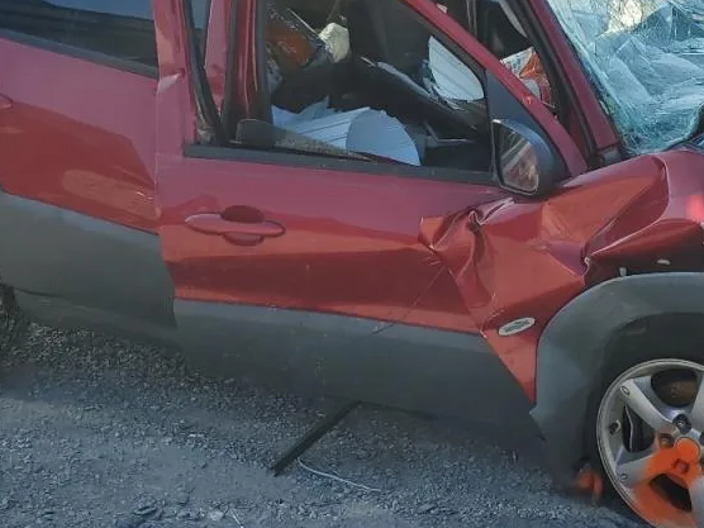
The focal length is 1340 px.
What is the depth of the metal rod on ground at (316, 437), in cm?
439.8
